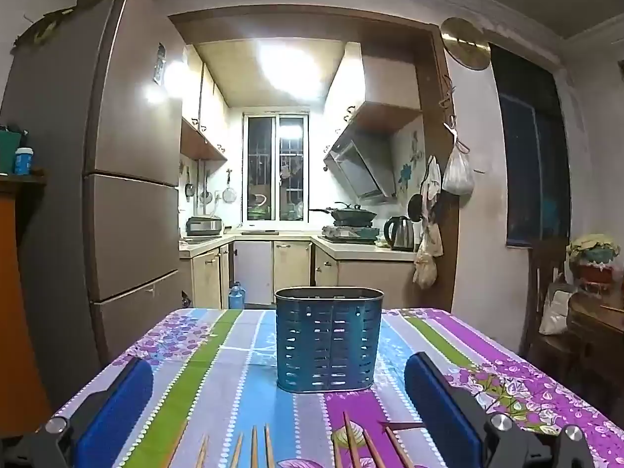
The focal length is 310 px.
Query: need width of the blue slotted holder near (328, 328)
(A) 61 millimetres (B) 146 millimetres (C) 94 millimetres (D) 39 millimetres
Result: (B) 146 millimetres
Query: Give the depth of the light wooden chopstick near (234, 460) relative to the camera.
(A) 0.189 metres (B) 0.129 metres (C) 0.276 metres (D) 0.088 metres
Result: (C) 0.276 metres
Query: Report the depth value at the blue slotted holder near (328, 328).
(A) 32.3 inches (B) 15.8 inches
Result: (B) 15.8 inches
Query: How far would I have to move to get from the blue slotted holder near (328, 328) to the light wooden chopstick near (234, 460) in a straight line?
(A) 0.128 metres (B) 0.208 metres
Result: (B) 0.208 metres
